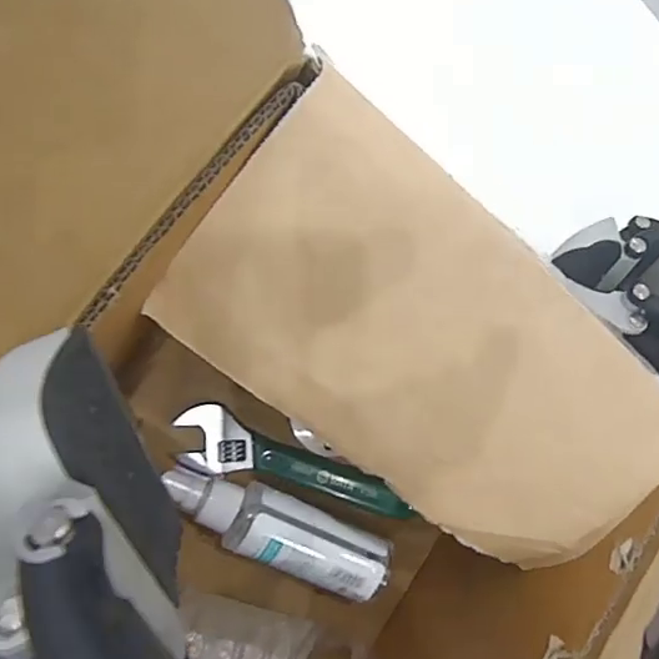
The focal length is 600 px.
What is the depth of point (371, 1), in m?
0.384
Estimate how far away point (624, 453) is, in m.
0.259
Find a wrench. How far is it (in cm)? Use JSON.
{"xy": [221, 438], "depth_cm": 32.5}
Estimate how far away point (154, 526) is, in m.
0.101
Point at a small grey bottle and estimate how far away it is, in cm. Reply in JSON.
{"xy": [286, 541], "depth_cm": 32.8}
